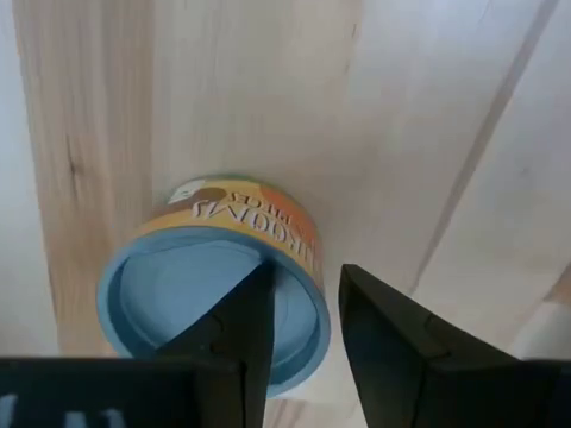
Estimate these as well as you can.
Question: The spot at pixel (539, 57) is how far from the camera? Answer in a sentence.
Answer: Relative to the camera, the spot at pixel (539, 57) sits at a depth of 10.1 centimetres.

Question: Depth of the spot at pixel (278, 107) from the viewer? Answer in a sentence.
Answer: Seen from the camera, the spot at pixel (278, 107) lies at a depth of 10.9 centimetres.

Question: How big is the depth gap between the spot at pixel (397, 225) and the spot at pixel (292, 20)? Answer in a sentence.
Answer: The range offset of the spot at pixel (397, 225) beyond the spot at pixel (292, 20) is 2.8 centimetres.

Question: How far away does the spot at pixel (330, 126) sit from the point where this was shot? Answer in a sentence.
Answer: In camera coordinates, the spot at pixel (330, 126) has a depth of 11.2 centimetres.

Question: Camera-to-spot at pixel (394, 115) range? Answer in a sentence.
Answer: As far as I can tell, the spot at pixel (394, 115) is 10.9 centimetres from the camera.

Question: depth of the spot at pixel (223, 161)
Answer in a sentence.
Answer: Seen from the camera, the spot at pixel (223, 161) lies at a depth of 11.8 centimetres.

